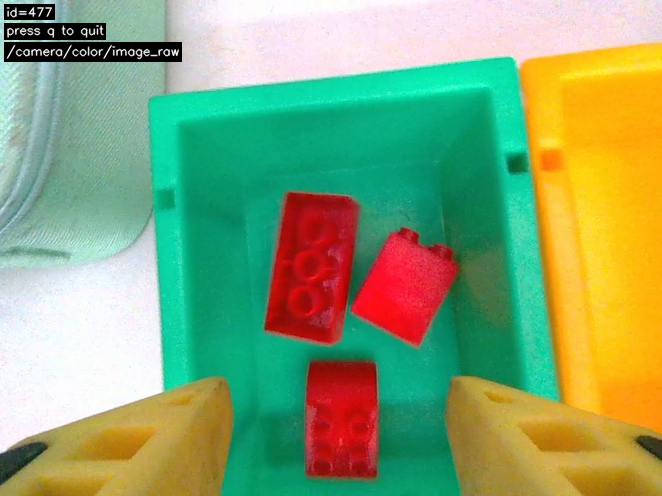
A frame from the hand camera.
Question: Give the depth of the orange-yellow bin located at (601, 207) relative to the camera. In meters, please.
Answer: 0.195m

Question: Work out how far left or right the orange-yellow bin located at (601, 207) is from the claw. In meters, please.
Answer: right: 0.129m

